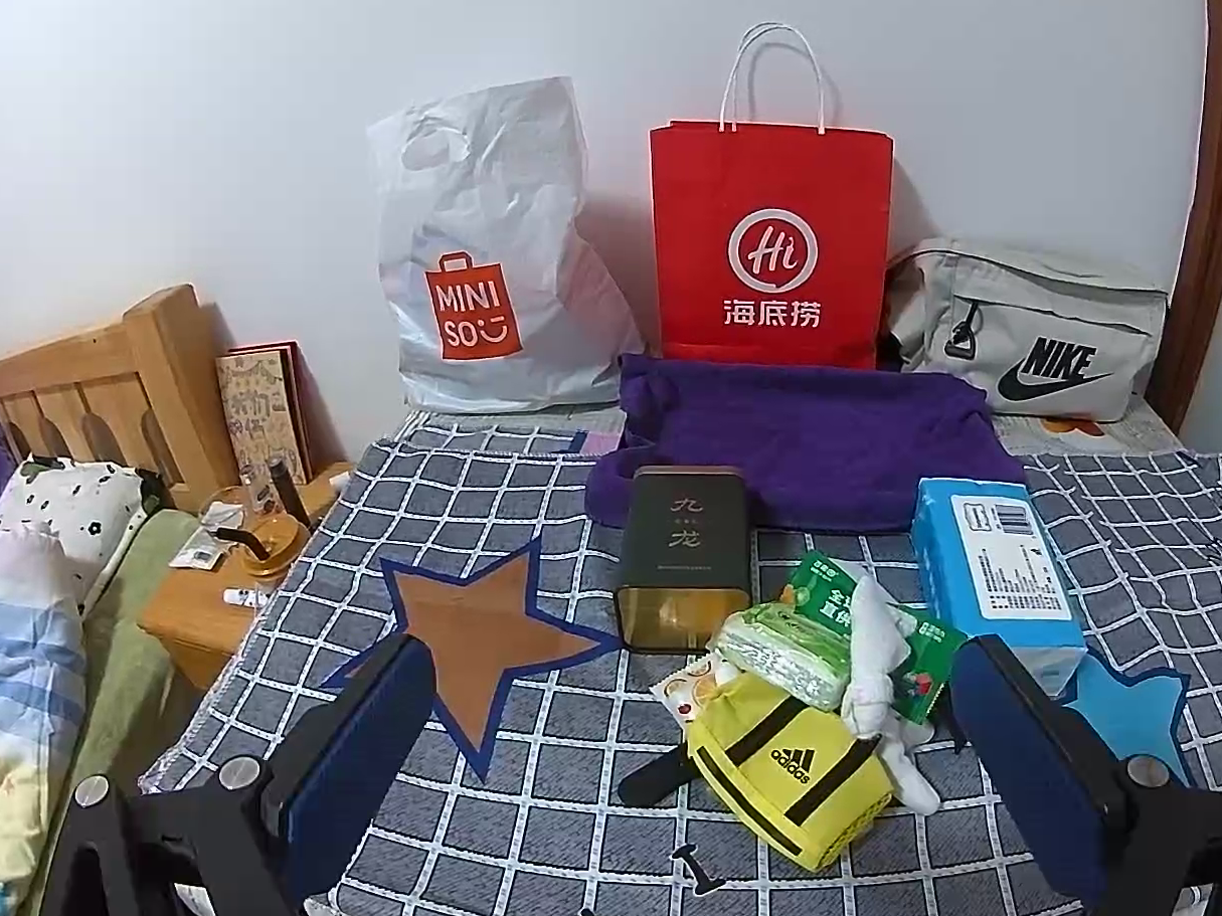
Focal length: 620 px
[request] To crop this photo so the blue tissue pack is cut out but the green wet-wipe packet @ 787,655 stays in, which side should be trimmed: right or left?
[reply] right
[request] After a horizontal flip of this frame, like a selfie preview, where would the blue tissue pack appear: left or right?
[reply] left
